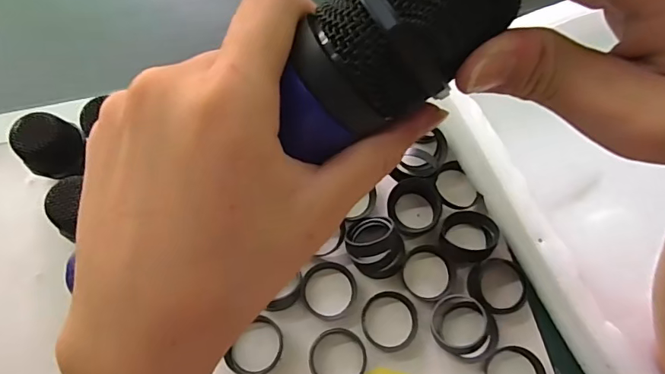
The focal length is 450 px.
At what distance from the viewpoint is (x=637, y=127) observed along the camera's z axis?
0.405ft

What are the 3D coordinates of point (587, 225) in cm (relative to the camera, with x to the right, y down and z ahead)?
(20.4, 3.1, 35.9)

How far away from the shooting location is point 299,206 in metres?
0.138

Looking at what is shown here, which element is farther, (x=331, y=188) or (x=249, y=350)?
(x=249, y=350)

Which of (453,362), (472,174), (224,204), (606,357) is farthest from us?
(472,174)

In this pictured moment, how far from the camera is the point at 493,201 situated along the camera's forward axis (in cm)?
36.2

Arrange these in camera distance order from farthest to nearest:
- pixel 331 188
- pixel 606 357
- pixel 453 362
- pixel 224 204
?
pixel 453 362 → pixel 606 357 → pixel 331 188 → pixel 224 204

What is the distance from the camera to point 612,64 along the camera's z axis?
0.429 ft

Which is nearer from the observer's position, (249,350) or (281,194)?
(281,194)

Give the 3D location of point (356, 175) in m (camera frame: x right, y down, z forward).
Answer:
(0.008, -0.004, 0.149)

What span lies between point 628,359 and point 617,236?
0.319ft

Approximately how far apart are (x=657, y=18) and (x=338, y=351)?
293 millimetres

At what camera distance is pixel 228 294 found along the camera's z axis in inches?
5.06

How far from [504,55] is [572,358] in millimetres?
305

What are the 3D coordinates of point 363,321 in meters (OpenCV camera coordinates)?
(0.024, 0.105, 0.351)

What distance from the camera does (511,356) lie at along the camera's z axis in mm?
349

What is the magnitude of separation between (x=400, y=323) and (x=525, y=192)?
13.9cm

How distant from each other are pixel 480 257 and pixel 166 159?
11.71 inches

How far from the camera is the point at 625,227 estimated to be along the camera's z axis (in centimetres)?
35.6

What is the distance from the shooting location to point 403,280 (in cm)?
36.5

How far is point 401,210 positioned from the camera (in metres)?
0.390

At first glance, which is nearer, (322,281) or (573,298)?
(573,298)

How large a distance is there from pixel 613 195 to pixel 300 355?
0.917 ft
